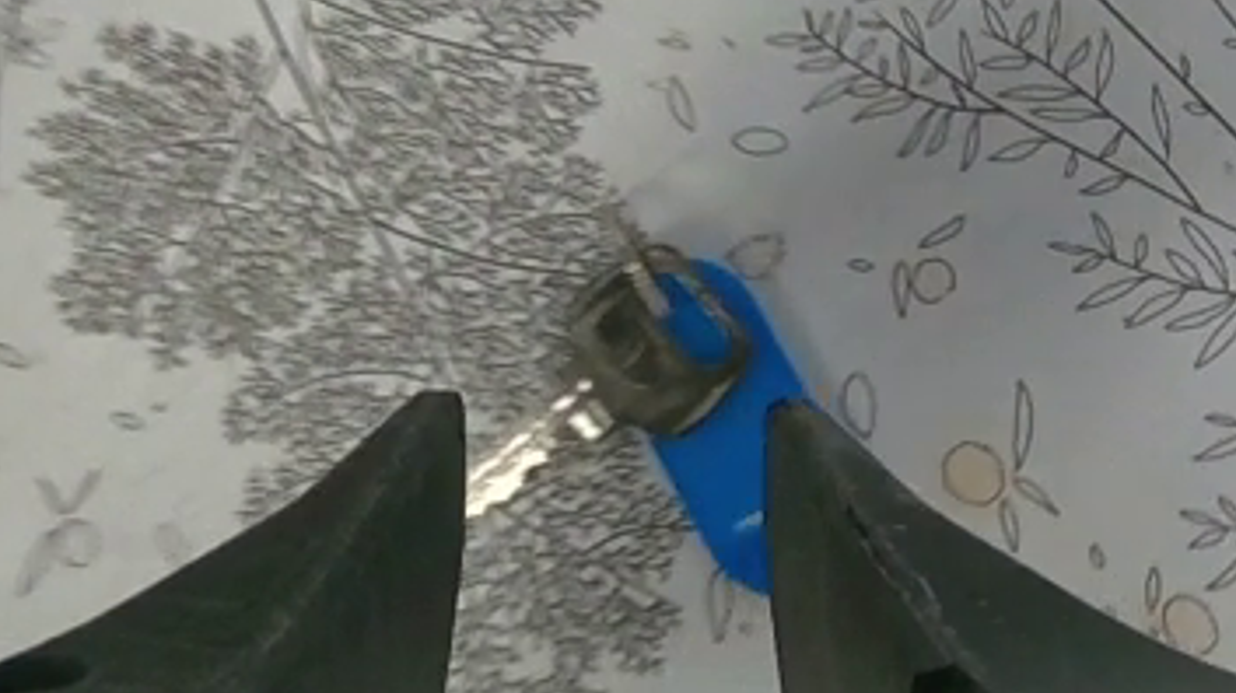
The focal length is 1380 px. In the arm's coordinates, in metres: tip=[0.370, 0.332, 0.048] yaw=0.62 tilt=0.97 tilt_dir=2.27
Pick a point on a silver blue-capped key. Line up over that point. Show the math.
Silver blue-capped key: pixel (695, 397)
Where the gripper would land: (648, 424)
Offset right in the picture ≈ 0.006 m
Offset up in the picture ≈ 0.003 m
Picture right, in the arm's axes = (cos(yaw), sin(yaw)) = (cos(0.62), sin(0.62)) = (0.814, 0.581)
Picture up, in the arm's axes = (-sin(yaw), cos(yaw)) = (-0.581, 0.814)
Move = offset right × picture right + offset up × picture up = 0.006 × (0.814, 0.581) + 0.003 × (-0.581, 0.814) = (0.003, 0.006) m
New position = tip + move = (0.370, 0.332) + (0.003, 0.006) = (0.373, 0.338) m
Length of the move = √(0.003² + 0.006²) = 0.007 m
Already lined up (within 0.02 m)? 0.007 < 0.02, so yes
